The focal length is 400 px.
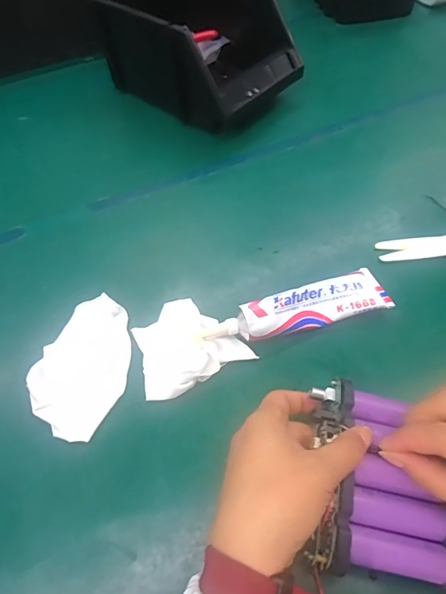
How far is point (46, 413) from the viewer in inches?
12.79

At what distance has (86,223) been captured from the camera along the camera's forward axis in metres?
0.454

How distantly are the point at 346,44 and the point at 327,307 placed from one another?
48.7cm

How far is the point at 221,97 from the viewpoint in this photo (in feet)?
1.538

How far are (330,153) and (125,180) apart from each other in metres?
0.252

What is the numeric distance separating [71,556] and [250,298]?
241 mm

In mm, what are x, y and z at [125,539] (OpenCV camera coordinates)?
(-67, 167, 278)

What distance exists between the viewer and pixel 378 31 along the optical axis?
0.643 metres

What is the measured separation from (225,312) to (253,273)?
5.6 centimetres

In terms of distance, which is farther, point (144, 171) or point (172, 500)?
point (144, 171)

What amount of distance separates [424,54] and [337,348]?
521 millimetres

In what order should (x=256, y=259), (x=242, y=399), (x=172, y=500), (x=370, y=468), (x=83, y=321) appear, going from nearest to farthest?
(x=370, y=468), (x=172, y=500), (x=242, y=399), (x=83, y=321), (x=256, y=259)

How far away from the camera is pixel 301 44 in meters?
0.625

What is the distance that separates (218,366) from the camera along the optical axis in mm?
331

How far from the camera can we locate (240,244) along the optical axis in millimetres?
425

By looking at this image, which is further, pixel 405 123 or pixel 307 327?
pixel 405 123

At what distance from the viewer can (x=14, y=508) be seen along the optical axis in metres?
0.296

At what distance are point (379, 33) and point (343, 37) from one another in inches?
2.36

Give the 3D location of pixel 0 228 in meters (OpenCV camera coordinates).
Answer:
(-0.252, -0.078, 0.459)

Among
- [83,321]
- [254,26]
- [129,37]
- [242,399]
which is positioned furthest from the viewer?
[254,26]

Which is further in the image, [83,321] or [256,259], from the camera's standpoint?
[256,259]

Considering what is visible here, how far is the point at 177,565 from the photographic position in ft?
0.887

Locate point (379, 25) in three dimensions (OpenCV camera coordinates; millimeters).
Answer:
(255, -444, 659)
